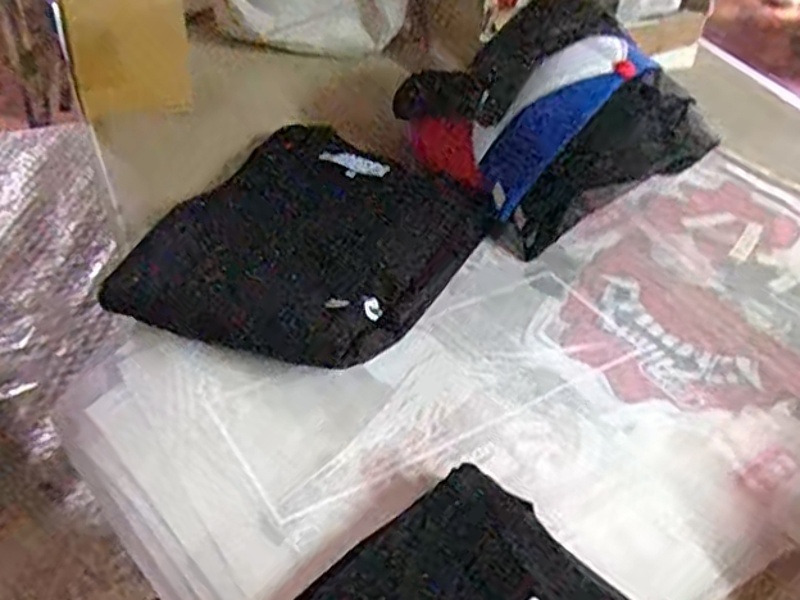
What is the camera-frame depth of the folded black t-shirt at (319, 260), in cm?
61.9
